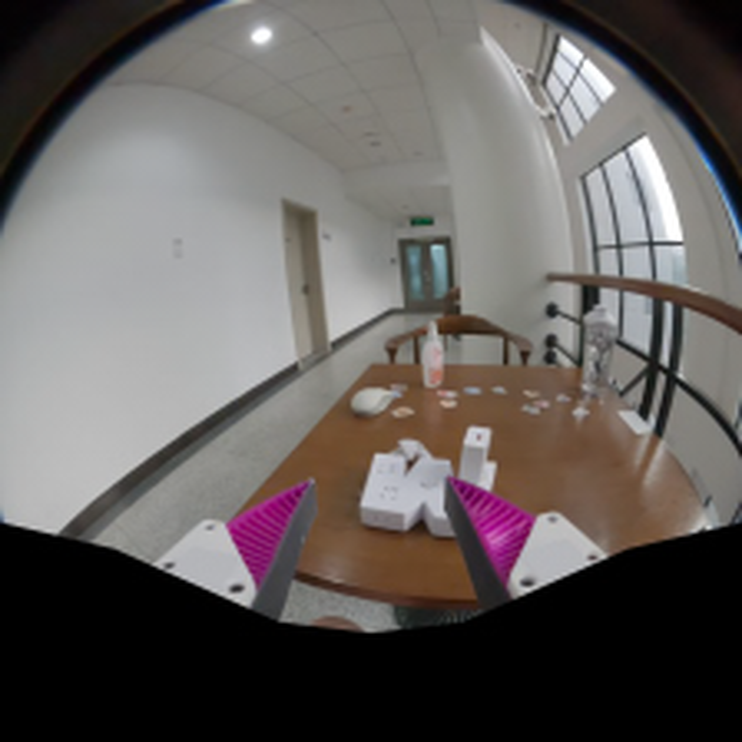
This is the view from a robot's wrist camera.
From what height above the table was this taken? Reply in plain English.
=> It's 10.1 inches up.
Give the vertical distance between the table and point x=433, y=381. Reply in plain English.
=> Its height is 0.9 inches.
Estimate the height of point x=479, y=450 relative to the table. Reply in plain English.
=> It's 3.1 inches up.
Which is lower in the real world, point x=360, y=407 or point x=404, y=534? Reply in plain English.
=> Point x=404, y=534 is lower.
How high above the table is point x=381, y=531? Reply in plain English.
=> It's 0.0 inches up.
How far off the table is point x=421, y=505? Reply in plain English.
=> Its height is 1.1 inches.
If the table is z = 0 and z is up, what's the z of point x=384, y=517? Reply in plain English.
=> Its height is 0.9 inches.
